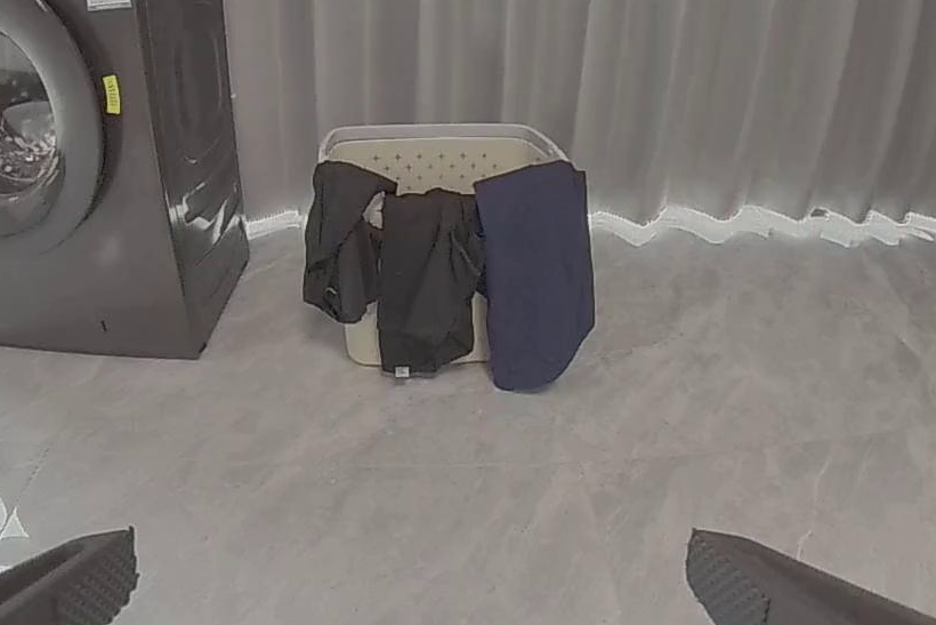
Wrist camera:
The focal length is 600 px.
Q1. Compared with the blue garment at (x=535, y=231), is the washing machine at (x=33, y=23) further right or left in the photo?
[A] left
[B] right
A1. [A] left

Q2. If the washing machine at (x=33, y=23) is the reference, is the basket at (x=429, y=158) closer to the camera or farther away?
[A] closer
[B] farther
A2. [B] farther

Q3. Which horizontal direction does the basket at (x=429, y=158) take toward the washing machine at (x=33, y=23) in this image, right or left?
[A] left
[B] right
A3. [A] left

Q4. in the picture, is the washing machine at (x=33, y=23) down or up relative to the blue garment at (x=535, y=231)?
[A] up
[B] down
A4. [A] up

